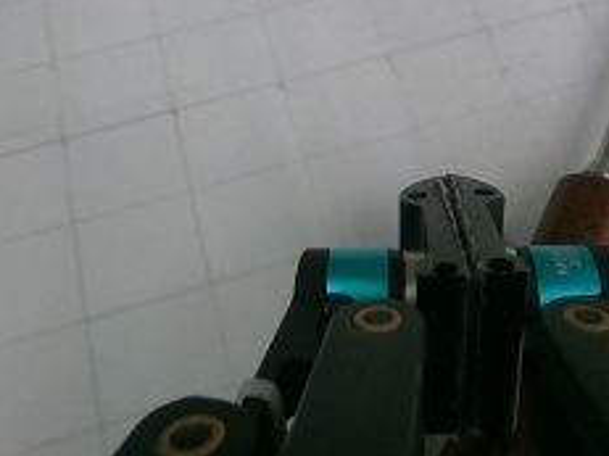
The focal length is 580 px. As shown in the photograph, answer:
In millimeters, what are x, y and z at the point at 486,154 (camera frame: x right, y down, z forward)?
(38, -15, 115)

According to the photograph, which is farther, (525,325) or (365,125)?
(365,125)

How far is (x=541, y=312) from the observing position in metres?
0.066

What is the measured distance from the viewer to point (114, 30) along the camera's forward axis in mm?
136

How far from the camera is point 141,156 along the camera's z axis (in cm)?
12.5

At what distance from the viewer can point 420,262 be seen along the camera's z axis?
77 mm

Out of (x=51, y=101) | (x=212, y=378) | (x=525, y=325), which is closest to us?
(x=525, y=325)

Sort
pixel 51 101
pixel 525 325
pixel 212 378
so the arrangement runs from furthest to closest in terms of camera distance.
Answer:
pixel 51 101 > pixel 212 378 > pixel 525 325

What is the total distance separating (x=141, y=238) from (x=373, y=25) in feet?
0.224

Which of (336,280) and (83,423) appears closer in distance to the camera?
(336,280)

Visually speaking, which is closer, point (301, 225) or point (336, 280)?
point (336, 280)

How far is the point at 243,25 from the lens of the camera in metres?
0.132

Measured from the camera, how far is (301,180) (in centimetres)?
11.9

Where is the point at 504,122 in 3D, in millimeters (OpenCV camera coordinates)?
(43, -22, 117)

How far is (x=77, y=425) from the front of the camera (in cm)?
10.9

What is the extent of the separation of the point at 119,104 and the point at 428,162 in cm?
6.8

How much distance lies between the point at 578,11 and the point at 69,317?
12.6 centimetres

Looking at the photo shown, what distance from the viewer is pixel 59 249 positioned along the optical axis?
12.0 centimetres

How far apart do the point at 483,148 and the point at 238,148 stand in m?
0.051

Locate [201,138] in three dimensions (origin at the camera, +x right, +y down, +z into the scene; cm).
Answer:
(-2.1, -1.9, 12.5)

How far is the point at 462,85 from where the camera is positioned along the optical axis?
0.121m

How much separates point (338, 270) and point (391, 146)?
4.6cm

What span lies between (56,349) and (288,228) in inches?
1.89
